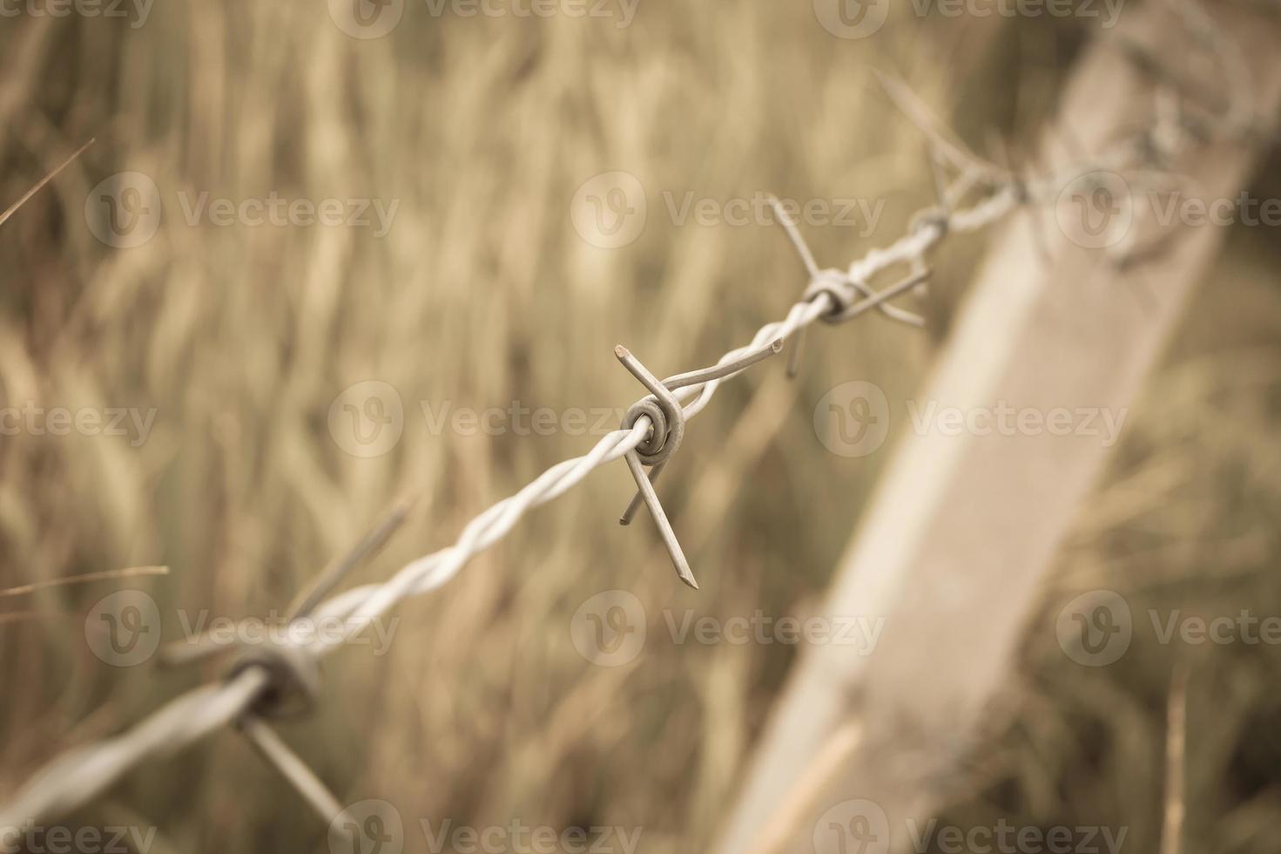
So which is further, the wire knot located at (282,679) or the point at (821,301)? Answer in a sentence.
Looking at the wire knot located at (282,679) and the point at (821,301), the one further back is the point at (821,301).
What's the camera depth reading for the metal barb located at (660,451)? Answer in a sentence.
The metal barb located at (660,451) has a depth from the camera of 16.0 cm.
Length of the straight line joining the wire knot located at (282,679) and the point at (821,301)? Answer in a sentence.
The distance of the wire knot located at (282,679) from the point at (821,301) is about 11.2 cm.
